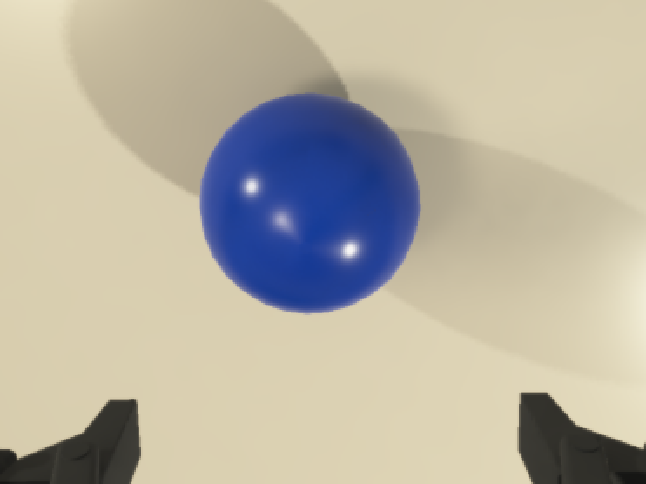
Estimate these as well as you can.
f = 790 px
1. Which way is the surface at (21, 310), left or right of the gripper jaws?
Left.
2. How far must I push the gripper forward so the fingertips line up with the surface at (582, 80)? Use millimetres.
122 mm.
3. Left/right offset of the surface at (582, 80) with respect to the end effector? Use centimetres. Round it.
Right: 9 cm.
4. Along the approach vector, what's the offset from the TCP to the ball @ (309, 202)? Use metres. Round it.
0.06 m.
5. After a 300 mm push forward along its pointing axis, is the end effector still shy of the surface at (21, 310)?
No.
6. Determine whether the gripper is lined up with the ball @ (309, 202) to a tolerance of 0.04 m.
Yes.
